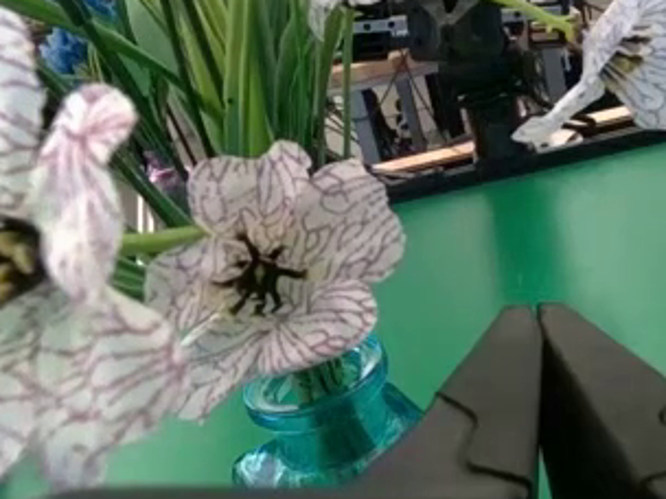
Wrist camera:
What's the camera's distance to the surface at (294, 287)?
Estimated at 6.6 inches.
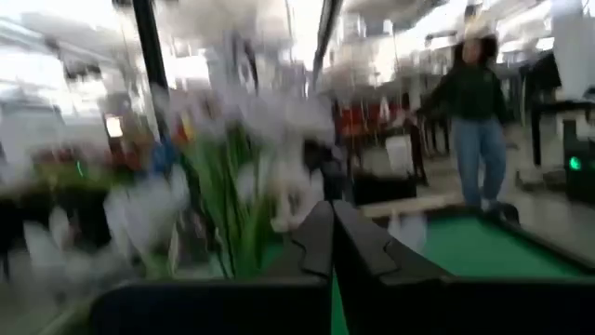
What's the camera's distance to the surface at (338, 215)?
Estimated at 3.6 inches.
